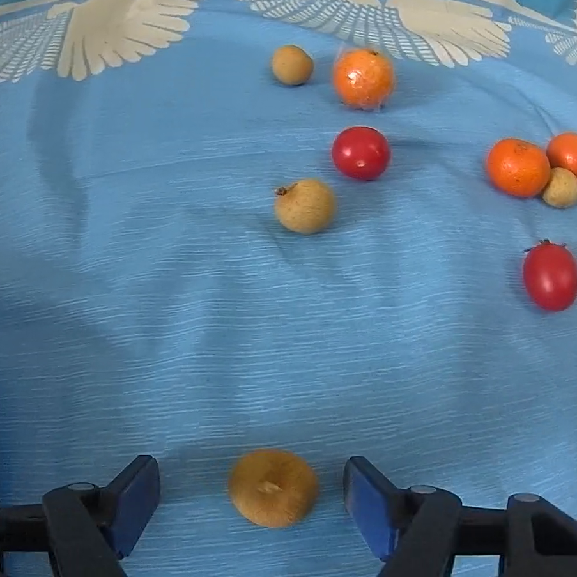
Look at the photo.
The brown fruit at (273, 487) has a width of 28 mm.
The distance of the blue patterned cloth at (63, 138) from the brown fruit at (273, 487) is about 233 mm.
